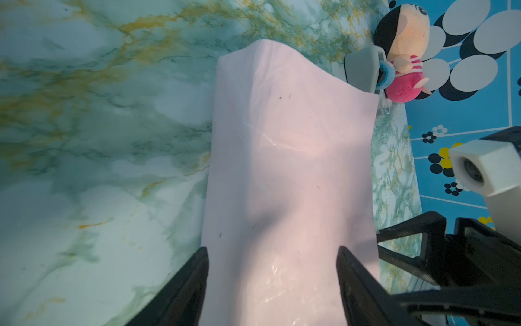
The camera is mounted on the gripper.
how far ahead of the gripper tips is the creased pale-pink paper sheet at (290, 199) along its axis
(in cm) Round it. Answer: 3 centimeters.
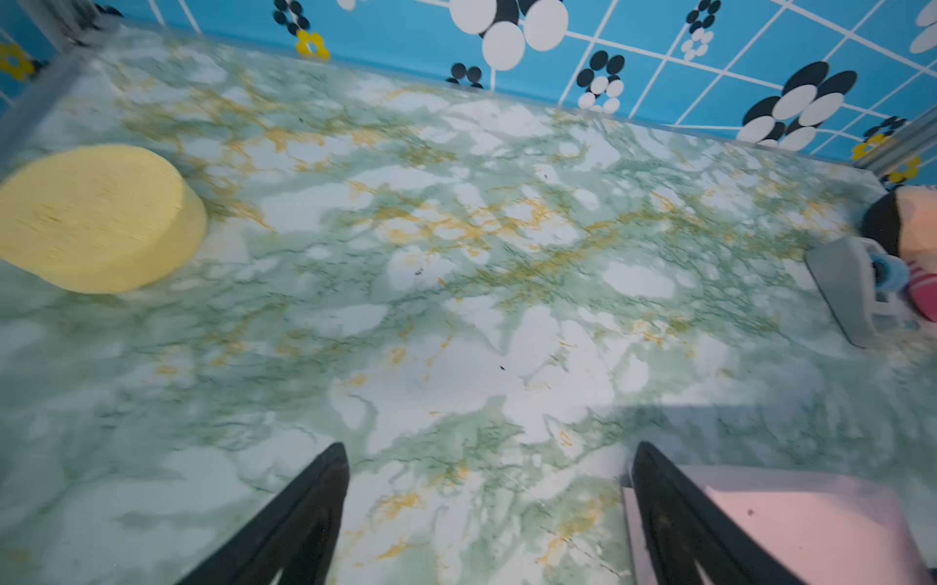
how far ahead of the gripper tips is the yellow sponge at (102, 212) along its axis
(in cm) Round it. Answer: 16 centimeters.
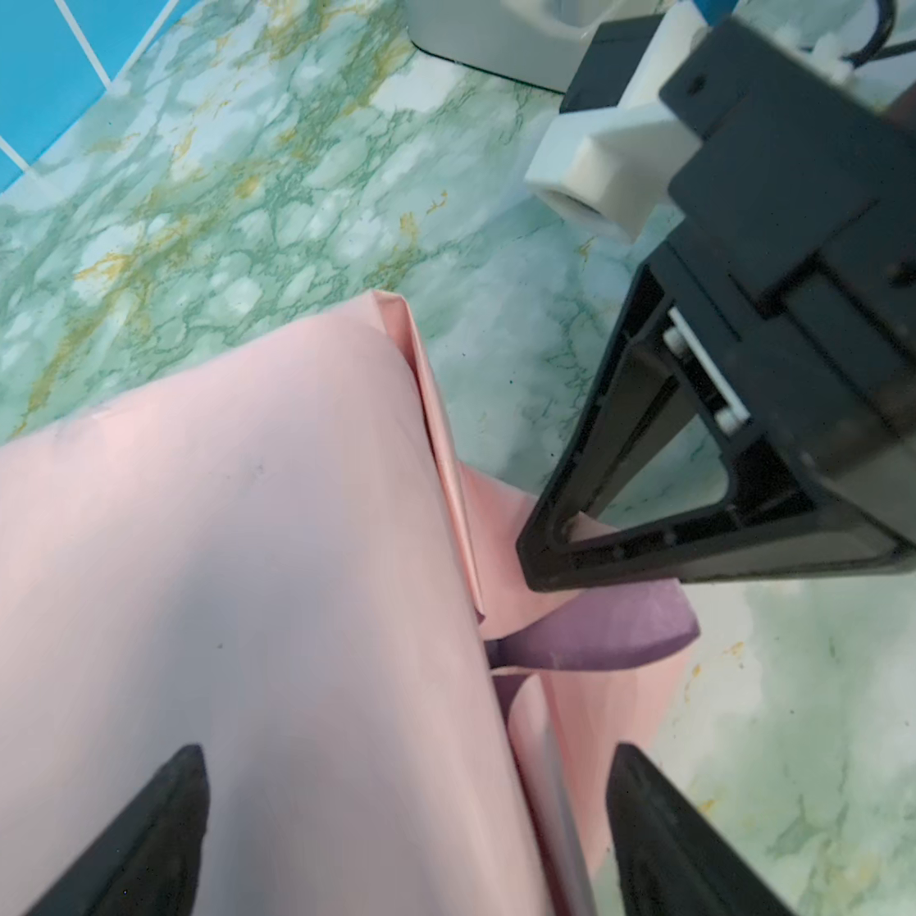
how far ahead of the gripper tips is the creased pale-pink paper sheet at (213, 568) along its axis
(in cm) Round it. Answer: 5 centimeters.
